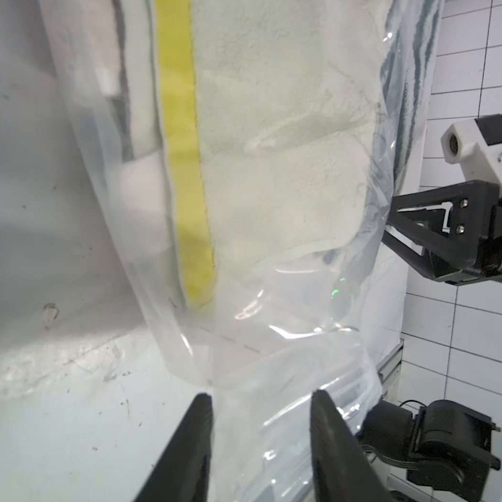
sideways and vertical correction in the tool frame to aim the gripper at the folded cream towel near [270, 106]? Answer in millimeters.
Move 11 millimeters to the right and 66 millimeters up.
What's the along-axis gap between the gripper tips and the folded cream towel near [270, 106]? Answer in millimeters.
84 millimeters along the approach axis.
